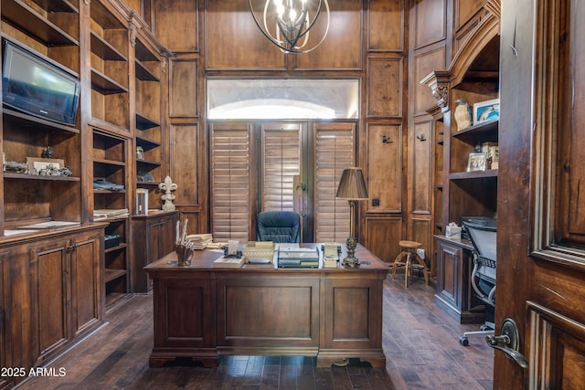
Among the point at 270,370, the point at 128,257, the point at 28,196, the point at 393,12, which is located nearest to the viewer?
the point at 270,370

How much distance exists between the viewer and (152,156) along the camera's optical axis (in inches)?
188

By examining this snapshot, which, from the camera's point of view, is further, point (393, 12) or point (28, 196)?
point (393, 12)

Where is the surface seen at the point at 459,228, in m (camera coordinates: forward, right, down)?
(3.37, 1.85, 0.37)

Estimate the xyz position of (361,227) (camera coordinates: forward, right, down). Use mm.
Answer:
(4965, 1127, 537)

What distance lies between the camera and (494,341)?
734 millimetres

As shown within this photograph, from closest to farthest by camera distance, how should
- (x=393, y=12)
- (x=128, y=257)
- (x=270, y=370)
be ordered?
1. (x=270, y=370)
2. (x=128, y=257)
3. (x=393, y=12)

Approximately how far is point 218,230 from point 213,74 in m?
2.52

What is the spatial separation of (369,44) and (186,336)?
4.77 meters

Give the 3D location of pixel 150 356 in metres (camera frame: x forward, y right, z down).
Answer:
(2.30, -1.08, 1.23)

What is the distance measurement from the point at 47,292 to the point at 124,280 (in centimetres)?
152

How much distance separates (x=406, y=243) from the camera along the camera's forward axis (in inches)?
169

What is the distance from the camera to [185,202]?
4953 mm

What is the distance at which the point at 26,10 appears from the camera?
2326 mm

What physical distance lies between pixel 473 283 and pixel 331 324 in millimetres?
1405

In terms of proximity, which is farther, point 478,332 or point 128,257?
point 128,257

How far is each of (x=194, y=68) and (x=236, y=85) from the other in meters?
0.71

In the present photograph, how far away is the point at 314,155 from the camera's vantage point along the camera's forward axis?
4.87m

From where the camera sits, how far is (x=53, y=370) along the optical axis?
89.4 inches

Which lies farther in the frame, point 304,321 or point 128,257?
point 128,257

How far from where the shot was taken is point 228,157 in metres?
4.93

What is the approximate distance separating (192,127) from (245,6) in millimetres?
2090

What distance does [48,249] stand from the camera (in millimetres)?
2361
